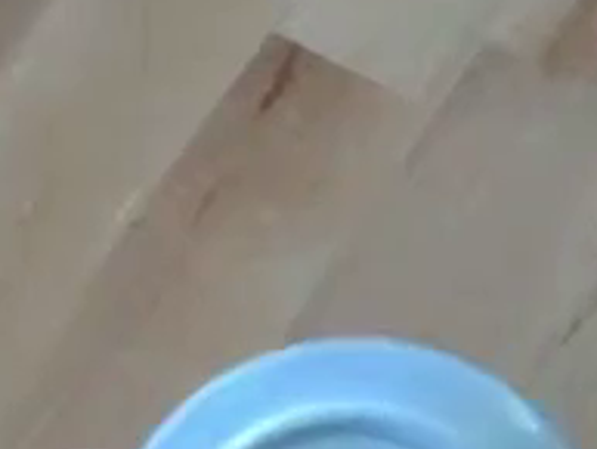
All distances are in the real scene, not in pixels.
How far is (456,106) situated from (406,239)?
3.3 cm

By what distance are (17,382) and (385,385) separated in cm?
13.9

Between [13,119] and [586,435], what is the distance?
14.5 centimetres

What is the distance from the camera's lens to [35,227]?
0.732 ft

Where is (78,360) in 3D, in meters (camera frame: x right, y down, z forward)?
(-0.046, 0.029, 0.209)

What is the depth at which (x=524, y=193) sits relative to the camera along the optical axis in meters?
0.212

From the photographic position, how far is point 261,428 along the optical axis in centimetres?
8.8

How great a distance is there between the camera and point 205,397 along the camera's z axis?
0.297 ft

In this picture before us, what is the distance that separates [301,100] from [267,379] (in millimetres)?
143

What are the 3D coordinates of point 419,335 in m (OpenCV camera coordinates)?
(0.024, 0.023, 0.202)

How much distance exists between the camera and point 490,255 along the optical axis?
207mm

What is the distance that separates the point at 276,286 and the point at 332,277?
0.012 m

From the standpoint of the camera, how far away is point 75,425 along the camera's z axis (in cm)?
20.3

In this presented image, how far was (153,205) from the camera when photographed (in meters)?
0.222

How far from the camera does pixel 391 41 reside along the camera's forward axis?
9.09 inches

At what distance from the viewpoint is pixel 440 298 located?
204 mm

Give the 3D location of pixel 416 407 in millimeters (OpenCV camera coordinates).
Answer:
(10, 16, 87)

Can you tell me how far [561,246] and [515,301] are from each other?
0.015 m
